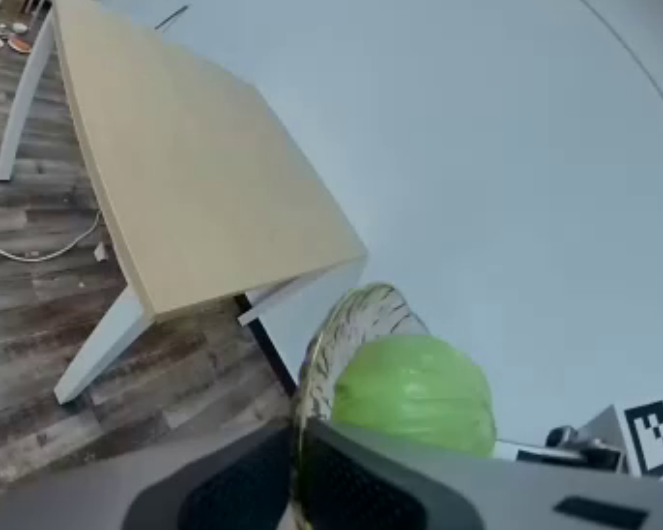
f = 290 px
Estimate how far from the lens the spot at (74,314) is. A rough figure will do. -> About 767 millimeters.
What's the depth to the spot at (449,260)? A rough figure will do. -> About 1118 millimeters.
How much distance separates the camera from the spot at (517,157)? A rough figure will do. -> About 982 millimeters.
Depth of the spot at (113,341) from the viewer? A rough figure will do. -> About 393 millimeters.
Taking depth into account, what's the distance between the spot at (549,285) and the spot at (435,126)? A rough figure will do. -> About 734 millimeters.
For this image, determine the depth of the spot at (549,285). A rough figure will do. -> About 994 millimeters.
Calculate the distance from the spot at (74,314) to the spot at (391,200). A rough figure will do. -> About 1265 millimeters.
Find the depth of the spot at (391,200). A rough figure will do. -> About 1166 millimeters.
